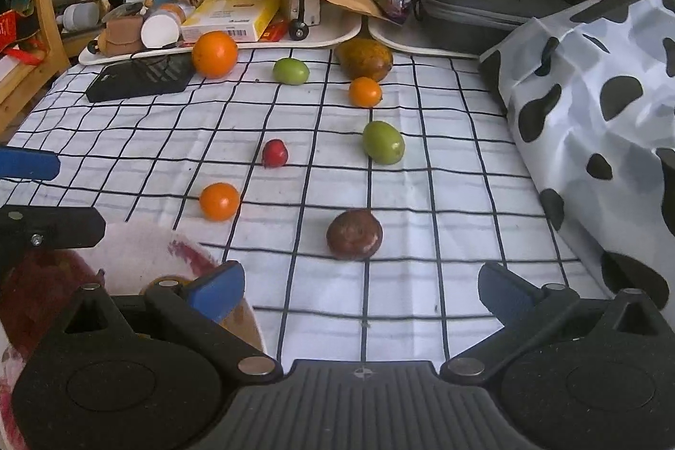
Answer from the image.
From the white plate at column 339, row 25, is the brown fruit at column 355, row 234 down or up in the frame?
Down.
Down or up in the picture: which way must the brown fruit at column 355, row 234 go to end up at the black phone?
Up.
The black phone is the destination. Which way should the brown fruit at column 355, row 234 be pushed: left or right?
Left.
